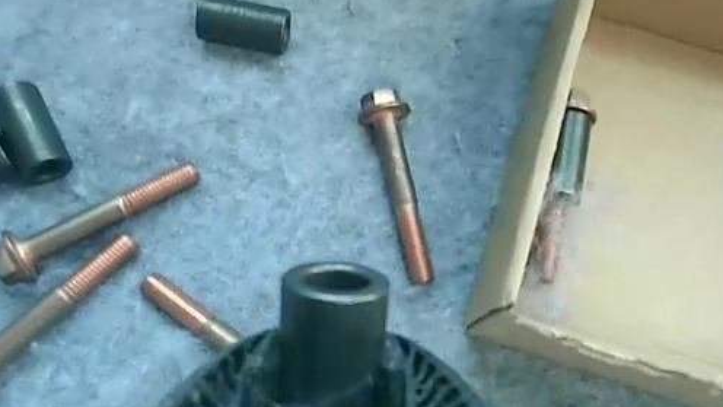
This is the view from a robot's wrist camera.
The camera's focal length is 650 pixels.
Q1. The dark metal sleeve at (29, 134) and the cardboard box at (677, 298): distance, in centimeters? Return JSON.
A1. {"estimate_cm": 24}

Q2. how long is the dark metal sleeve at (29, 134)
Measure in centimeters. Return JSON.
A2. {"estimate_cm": 4}

